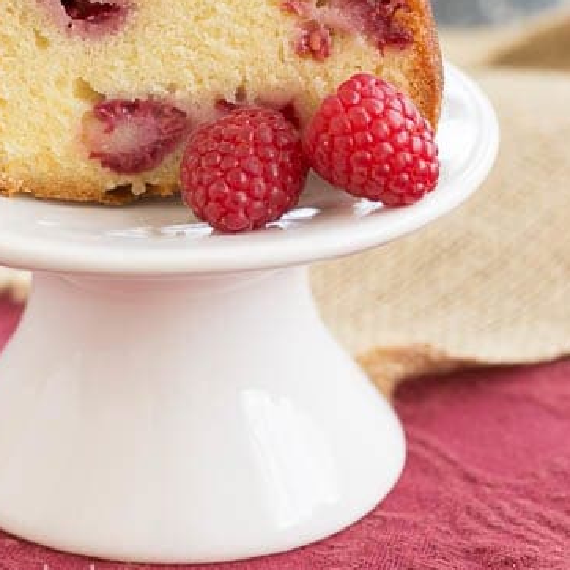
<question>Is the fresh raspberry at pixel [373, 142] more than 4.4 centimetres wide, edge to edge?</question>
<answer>No</answer>
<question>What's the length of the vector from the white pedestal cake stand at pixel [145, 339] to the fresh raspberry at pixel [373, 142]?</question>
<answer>6.2 centimetres</answer>
